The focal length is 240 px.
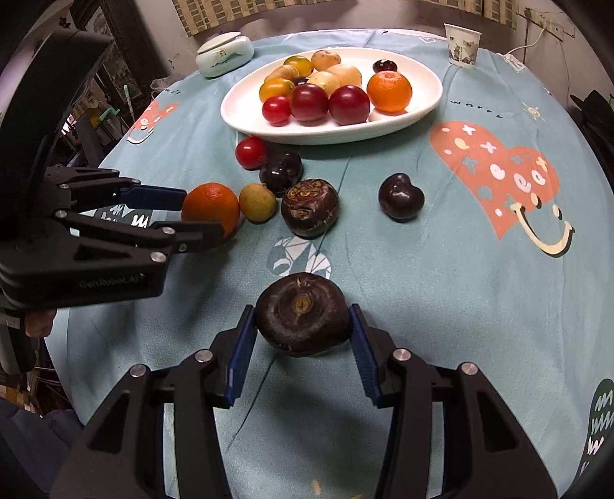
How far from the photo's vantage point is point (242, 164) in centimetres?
20.0

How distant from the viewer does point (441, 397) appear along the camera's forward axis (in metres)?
0.062

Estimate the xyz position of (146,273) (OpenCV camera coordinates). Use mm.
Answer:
(-63, 9, 79)

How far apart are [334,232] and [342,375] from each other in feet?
0.303

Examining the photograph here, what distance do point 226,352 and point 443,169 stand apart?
0.642 feet

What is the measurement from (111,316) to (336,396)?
8.47 inches

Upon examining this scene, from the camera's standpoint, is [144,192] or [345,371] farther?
[144,192]

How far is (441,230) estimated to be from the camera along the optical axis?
14.2 cm

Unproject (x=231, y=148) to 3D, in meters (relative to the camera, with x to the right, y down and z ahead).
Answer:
(-0.078, -0.111, 0.231)

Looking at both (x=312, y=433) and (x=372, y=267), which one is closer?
(x=312, y=433)

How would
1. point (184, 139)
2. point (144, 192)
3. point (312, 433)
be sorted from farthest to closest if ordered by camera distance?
1. point (184, 139)
2. point (144, 192)
3. point (312, 433)

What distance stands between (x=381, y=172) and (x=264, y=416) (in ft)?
0.621

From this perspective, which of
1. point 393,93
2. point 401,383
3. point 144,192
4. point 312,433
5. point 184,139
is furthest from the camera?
point 184,139

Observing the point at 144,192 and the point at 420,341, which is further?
the point at 144,192

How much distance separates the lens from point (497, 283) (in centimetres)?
11.6

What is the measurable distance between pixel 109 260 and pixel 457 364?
17.6cm

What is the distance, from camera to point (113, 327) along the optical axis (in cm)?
16.1

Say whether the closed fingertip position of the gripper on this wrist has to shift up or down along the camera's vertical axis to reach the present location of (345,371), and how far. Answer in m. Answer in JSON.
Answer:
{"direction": "down", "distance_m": 0.031}

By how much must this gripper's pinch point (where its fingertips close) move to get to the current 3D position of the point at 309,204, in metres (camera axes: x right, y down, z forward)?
(0.002, -0.066, 0.020)

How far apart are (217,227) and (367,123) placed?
128 millimetres

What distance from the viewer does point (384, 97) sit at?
0.177m

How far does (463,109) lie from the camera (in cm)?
19.2

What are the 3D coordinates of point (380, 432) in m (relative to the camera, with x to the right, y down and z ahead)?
(0.042, 0.100, 0.096)

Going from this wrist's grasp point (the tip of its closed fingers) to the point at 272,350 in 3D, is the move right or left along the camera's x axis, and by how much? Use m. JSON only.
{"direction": "left", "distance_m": 0.020}

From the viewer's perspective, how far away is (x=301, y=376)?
122mm

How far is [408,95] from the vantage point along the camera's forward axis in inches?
6.78

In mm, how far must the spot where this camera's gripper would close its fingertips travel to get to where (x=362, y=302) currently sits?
35
